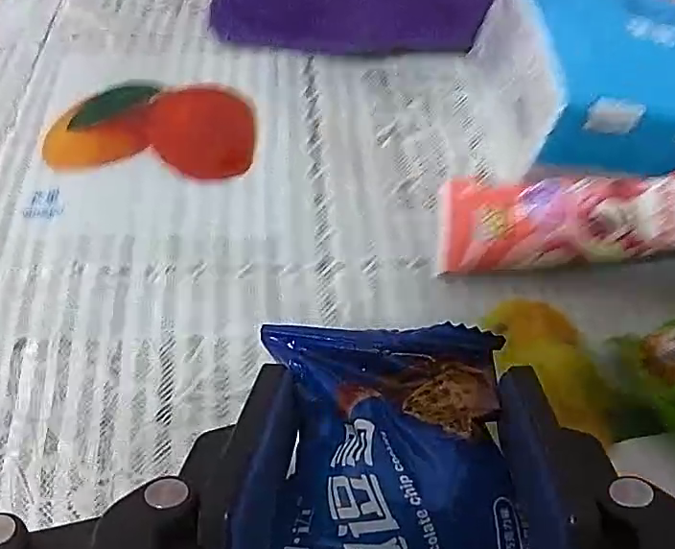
1. i need the depth for the blue chocolate chip cookie packet at pixel (398,477)
(Unit: mm) A rough figure will do. Number only.
106
2. What's nearer the camera in this picture, pixel (118,519) or the worktop at pixel (24,295)?
pixel (118,519)
3. What's the depth to pixel (226,2) in mm? A rough figure will do. Number only.
232
4. camera distance: pixel (538,207) less than pixel (547,461)? Yes or no?
No.
